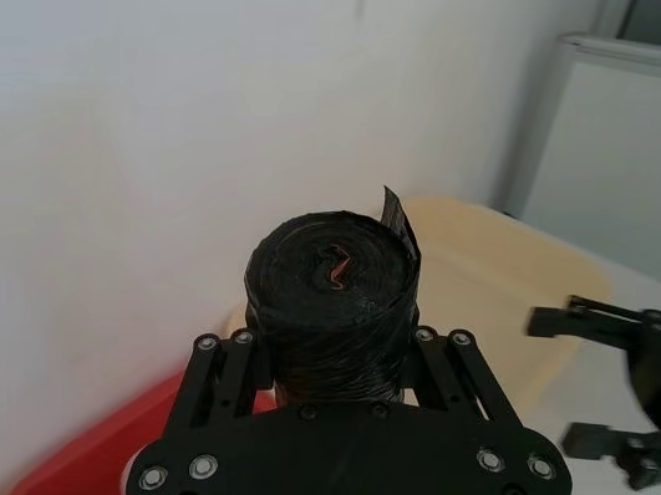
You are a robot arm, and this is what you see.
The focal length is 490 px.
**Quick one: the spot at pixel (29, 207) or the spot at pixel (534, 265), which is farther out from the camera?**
Farther: the spot at pixel (534, 265)

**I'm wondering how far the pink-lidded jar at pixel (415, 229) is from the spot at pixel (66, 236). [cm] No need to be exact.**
I can't see the pink-lidded jar here.

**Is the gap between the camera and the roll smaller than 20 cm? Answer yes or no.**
yes

